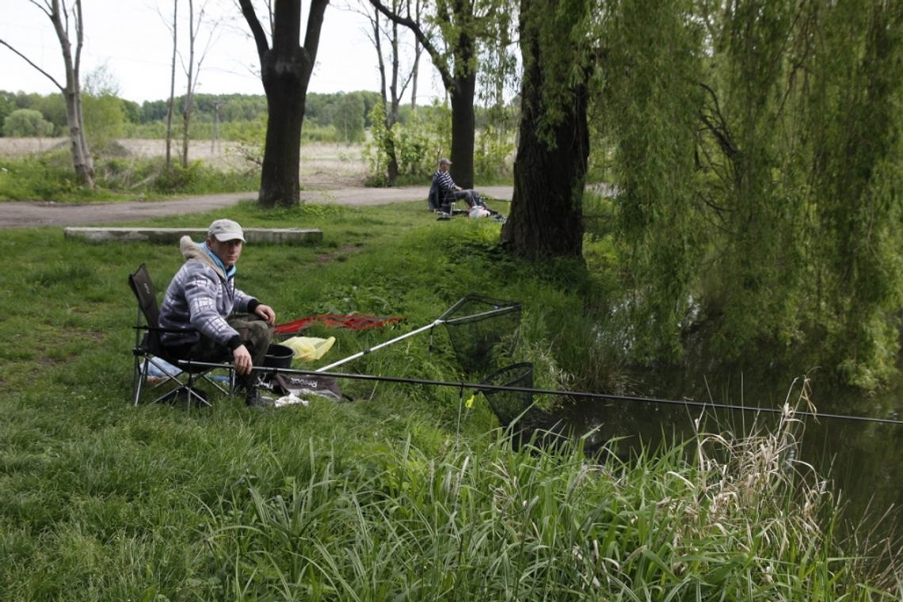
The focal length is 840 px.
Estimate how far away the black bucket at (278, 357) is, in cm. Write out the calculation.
Opposite edges: (265, 355), (294, 355)
True size ≈ 18.9 cm
Size in pixels = 294 - 265 = 29 px
Depth = focal length · true size / size in pixels = 840 · 18.9 / 29 = 547.4 cm
